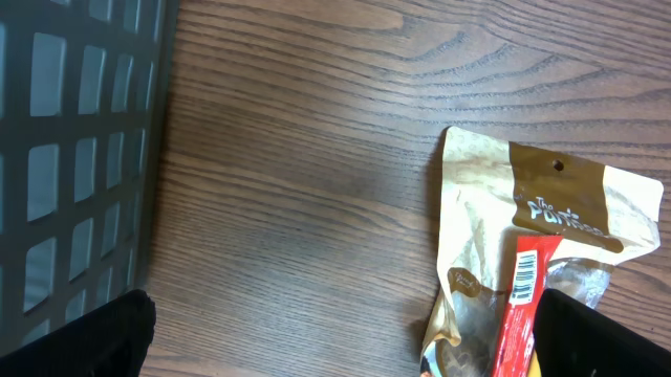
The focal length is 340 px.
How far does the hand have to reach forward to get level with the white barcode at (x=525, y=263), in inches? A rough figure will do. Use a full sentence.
In the pointing direction, the distance still to close between the jaws and the white barcode at (x=525, y=263) is 4 in.
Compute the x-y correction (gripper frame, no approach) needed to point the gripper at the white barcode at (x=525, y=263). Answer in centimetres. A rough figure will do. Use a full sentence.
The sideways and vertical offset from the gripper's axis to the white barcode at (x=525, y=263) is 11 cm to the right and 5 cm down.
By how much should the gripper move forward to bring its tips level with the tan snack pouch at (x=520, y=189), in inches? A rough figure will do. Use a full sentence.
The axial distance from the jaws to the tan snack pouch at (x=520, y=189) is 5 in.
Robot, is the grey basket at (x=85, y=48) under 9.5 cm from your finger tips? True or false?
False.
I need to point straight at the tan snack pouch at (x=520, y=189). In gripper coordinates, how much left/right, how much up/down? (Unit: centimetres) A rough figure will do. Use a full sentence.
Aligning the claw with the tan snack pouch at (x=520, y=189) in the gripper's frame takes 12 cm to the right and 2 cm down.
